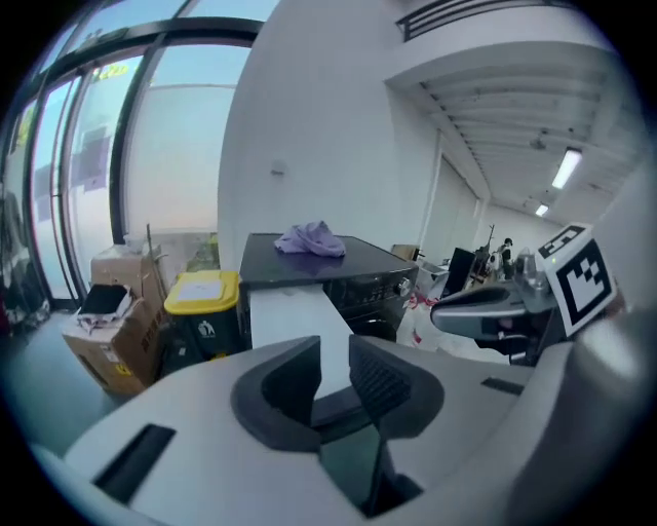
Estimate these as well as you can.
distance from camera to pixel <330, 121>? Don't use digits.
Ninety-one centimetres.

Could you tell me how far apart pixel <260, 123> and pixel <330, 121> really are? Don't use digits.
Fifty centimetres.

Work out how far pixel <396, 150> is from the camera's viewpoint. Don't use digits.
One hundred twenty-nine centimetres.

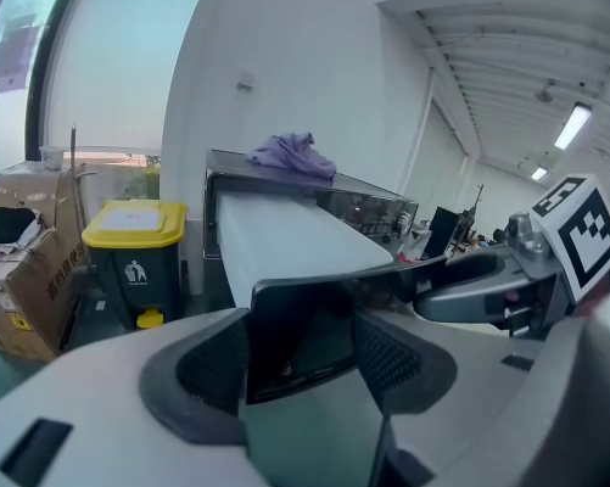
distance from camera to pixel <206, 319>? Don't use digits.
Seven centimetres.

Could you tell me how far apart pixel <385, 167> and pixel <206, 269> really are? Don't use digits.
One hundred eighty-six centimetres.

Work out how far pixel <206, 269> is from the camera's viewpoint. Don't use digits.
Twenty-eight centimetres.

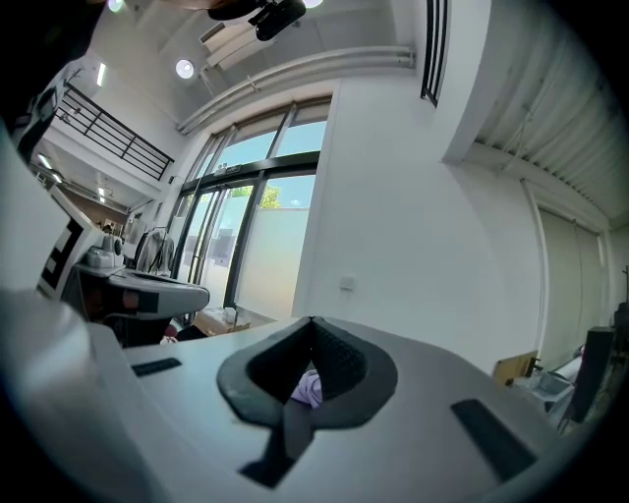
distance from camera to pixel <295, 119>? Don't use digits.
Two hundred twenty centimetres.

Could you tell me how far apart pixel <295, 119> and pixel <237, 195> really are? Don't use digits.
One hundred seventy-five centimetres.

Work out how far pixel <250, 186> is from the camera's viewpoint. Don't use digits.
Two hundred two centimetres.

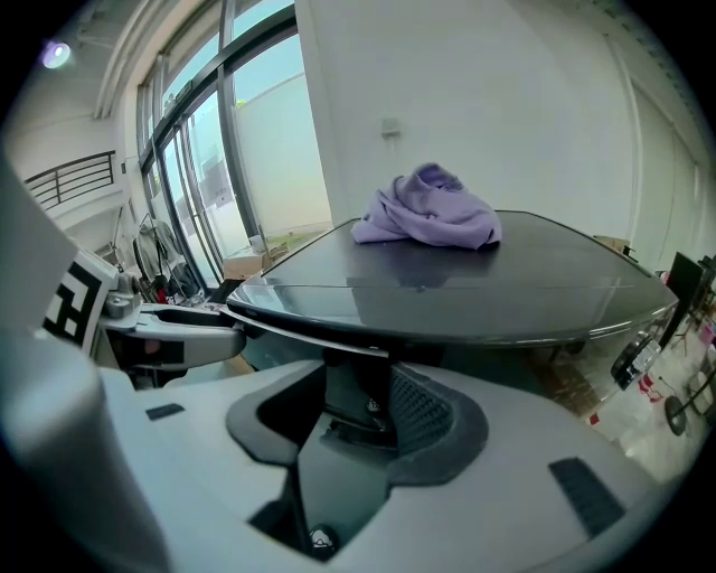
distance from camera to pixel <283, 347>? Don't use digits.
Twelve centimetres.

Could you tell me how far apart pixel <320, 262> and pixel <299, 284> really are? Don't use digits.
Five centimetres.

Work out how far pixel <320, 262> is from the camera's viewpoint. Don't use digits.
Nineteen centimetres.

